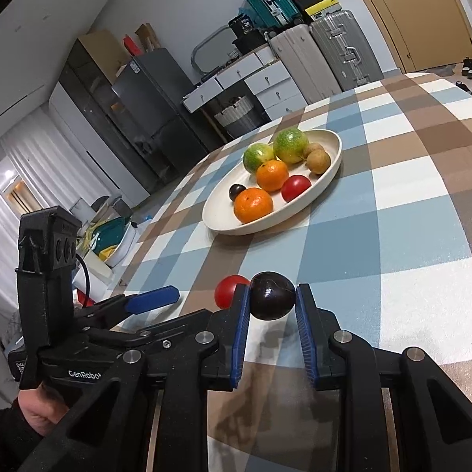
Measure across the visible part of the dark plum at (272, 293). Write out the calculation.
Real span ≈ 2.7 cm
Endpoints: (272, 271), (272, 320)
Span in the image = 320 - 271 = 49 px
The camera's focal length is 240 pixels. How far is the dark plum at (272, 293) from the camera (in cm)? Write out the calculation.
Depth = focal length × real span / span in the image = 240 × 2.7 / 49 = 13.2 cm
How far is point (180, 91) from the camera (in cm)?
195.8
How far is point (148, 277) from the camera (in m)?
0.350
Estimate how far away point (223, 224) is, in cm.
30.8
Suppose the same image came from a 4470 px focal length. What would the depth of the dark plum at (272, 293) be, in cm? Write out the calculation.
Depth = focal length × real span / span in the image = 4470 × 2.7 / 49 = 246.3 cm
